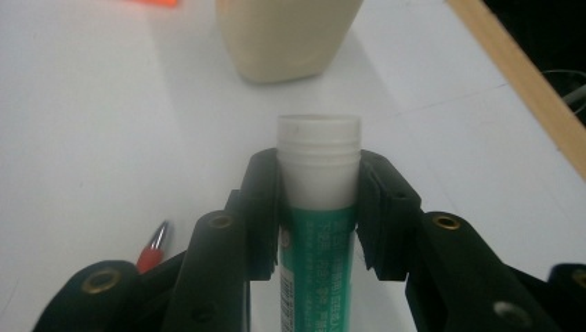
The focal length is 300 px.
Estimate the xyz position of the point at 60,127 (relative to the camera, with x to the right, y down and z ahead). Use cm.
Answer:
(-14.2, -2.4, 18.2)

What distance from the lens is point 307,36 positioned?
192mm

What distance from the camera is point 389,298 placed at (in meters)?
0.188

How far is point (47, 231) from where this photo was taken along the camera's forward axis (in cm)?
15.8

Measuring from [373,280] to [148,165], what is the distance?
0.159 metres

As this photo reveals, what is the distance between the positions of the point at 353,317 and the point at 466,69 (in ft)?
0.865

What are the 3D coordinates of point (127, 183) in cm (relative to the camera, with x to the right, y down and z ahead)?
(-9.8, 1.0, 17.8)

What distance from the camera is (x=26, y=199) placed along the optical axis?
0.162 meters

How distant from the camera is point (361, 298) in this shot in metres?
0.184

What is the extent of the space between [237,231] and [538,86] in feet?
1.399

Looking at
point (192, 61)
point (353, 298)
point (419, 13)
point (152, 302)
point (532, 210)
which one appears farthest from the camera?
point (419, 13)

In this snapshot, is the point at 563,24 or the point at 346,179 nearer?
the point at 346,179

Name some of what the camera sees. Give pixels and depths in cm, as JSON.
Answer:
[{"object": "cup", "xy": [288, 35], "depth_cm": 18.5}]

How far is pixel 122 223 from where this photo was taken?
0.554 ft

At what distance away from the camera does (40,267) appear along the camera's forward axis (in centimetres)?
15.1

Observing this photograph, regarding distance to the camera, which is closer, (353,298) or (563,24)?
(353,298)

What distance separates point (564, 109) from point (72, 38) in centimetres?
48.8

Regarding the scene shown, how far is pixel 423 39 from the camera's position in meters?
0.303
